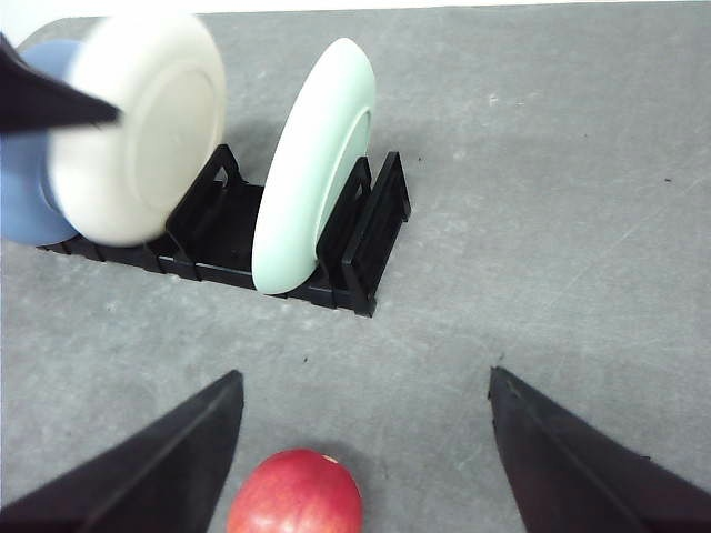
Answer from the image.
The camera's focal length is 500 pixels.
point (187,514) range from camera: 9.3cm
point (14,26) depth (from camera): 91.7cm
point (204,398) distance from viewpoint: 10.7cm
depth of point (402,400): 37.8cm
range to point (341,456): 36.4cm
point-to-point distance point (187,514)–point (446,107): 53.4cm
